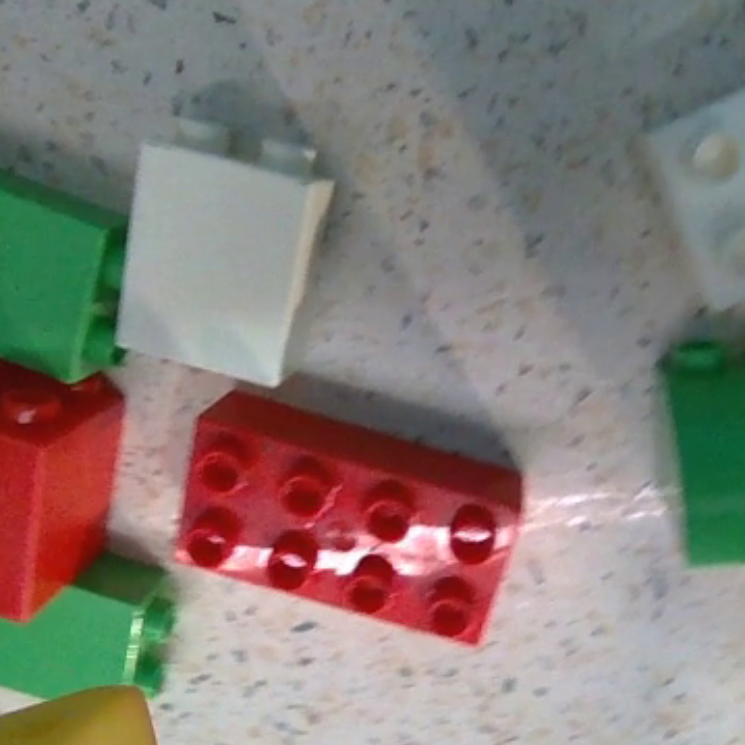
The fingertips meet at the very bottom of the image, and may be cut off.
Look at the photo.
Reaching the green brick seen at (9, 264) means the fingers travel 85 millimeters to the left, 33 millimeters up and 78 millimeters forward.
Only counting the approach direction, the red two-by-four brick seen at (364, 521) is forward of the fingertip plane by 59 millimeters.
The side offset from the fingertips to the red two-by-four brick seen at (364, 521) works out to 20 millimeters to the left.
